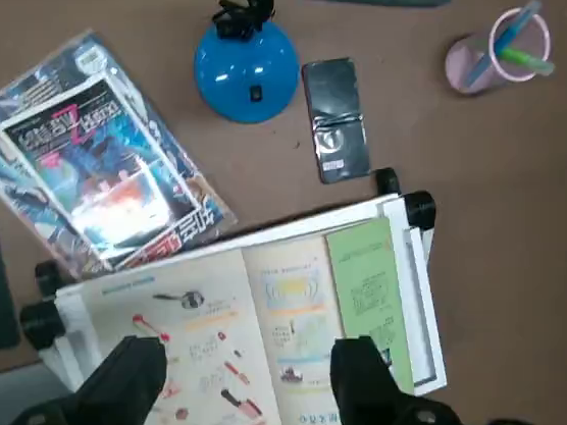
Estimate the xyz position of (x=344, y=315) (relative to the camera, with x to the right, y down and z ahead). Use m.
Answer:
(0.064, 0.109, 0.416)

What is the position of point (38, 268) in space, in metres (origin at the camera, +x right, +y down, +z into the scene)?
(-0.300, 0.069, 0.470)

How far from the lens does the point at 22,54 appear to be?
469 millimetres

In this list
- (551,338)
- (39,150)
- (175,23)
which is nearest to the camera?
(39,150)

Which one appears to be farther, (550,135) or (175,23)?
(550,135)

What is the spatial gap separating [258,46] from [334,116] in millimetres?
140

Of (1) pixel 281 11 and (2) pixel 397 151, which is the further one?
(2) pixel 397 151

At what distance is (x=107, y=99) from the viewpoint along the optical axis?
19.10 inches

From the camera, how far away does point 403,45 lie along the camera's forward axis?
1.902 ft

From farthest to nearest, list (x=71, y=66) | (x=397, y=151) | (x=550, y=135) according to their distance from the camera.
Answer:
(x=550, y=135)
(x=397, y=151)
(x=71, y=66)

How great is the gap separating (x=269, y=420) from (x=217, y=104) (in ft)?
1.304

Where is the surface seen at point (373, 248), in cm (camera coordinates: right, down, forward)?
(9.9, 3.9, 43.4)

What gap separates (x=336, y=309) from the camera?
41.8cm

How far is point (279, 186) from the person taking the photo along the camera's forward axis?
0.559m

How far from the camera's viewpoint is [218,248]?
0.430 metres

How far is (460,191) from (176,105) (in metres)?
0.443

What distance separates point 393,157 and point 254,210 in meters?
0.222

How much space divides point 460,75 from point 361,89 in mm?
150

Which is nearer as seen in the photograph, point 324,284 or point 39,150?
point 324,284

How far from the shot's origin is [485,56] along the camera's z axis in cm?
51.6

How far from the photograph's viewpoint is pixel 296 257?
16.08 inches

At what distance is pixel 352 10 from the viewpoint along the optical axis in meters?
0.558

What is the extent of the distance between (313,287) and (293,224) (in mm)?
77
